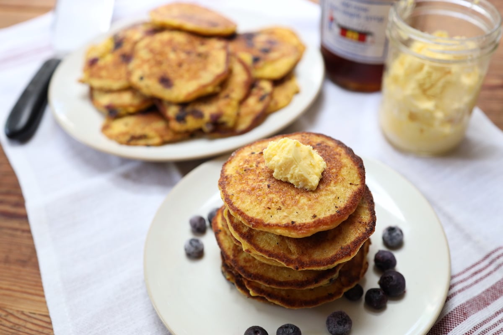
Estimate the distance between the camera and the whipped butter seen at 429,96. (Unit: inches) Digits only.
20
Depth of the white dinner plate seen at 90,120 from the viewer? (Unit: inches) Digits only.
22
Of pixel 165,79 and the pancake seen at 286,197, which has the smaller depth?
pancake seen at 286,197
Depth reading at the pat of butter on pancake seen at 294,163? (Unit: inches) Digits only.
15
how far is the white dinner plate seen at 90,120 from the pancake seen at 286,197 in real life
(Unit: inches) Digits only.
9
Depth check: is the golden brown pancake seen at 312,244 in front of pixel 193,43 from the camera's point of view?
Yes.
